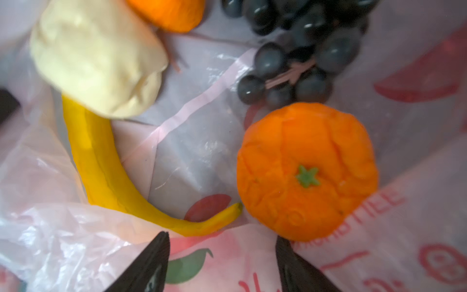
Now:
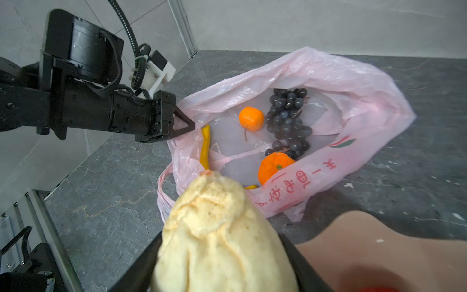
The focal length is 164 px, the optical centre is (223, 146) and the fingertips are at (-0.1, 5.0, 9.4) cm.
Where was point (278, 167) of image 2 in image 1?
[302, 173]
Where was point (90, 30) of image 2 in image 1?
out of view
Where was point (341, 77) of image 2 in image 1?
out of view
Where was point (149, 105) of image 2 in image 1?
out of view
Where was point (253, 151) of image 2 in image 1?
[209, 95]
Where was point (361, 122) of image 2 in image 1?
out of view
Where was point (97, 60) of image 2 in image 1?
out of view
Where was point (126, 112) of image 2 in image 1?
out of view
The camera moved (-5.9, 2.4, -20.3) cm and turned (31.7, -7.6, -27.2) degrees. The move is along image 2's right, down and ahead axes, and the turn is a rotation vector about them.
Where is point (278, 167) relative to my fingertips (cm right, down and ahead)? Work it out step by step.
Same point in image 1: (302, 173)
Lens distortion: small
Without the rotation = (302, 173) rotated by (-31.7, 7.6, 27.2) degrees = (310, 360)
Parallax in y = 360 - 167 = 193 px
Pixels from centre = 360 - 146 = 214 px
Depth = (focal length × move down - pixels from centre × move ahead) / parallax = (164 × 2.4 - 214 × (-20.3)) / 193 = (393.6 - (-4344.2)) / 193 = 4737.8 / 193 = 24.5 cm
Right of the camera ≈ 8.3 cm
Down from the camera ≈ 3.0 cm
From the fingertips = (right, down, depth) - fingertips = (8.3, 3.0, 24.5) - (-0.1, 5.0, 9.4) = (8.4, -2.0, 15.1) cm
Is that point where the fingertips would close? no
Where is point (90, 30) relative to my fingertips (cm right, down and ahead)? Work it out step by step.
Same point in image 1: out of view, so can't triangulate
Estimated depth ≈ 17.4 cm
Right of the camera ≈ -14.1 cm
Down from the camera ≈ -11.6 cm
From the fingertips = (right, down, depth) - fingertips = (-14.1, -11.6, 17.4) - (-0.1, 5.0, 9.4) = (-14.0, -16.6, 8.0) cm
Is that point where the fingertips would close? no
